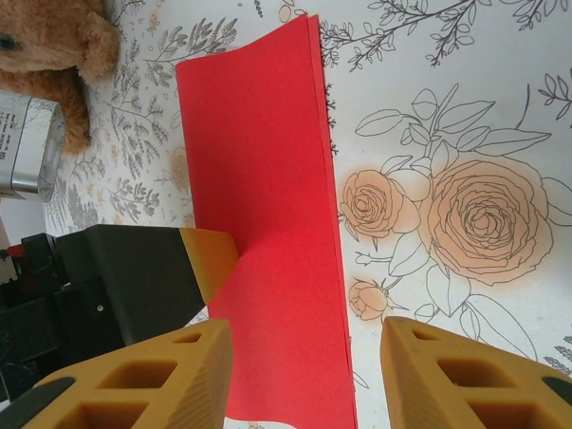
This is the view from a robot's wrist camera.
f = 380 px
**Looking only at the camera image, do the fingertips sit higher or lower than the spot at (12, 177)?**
lower

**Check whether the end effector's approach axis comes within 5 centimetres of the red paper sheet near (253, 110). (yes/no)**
yes

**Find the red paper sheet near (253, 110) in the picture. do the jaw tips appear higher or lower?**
lower

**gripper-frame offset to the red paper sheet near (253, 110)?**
2.6 centimetres left; 3.0 centimetres up; 11.6 centimetres forward

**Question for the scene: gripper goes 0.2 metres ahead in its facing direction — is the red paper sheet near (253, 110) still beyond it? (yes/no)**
no

